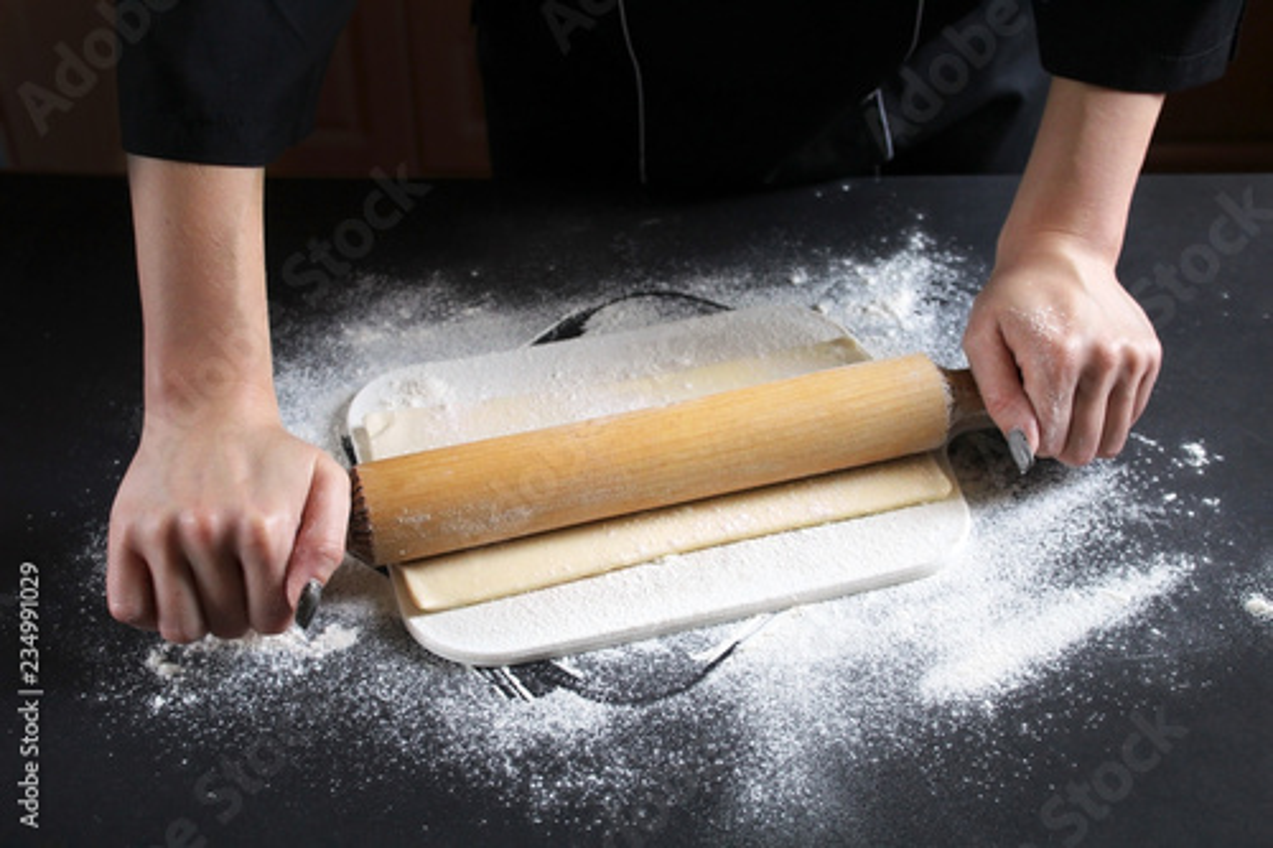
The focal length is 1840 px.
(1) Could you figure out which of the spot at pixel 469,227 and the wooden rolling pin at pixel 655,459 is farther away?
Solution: spot at pixel 469,227
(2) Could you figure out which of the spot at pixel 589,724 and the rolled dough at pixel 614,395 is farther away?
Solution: rolled dough at pixel 614,395
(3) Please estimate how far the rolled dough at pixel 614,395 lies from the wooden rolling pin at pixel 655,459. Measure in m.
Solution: 0.079
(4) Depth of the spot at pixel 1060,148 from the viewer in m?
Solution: 0.881
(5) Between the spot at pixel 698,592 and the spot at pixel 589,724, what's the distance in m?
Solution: 0.080
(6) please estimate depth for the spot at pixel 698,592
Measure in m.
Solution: 0.786
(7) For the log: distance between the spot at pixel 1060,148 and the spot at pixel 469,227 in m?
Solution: 0.322
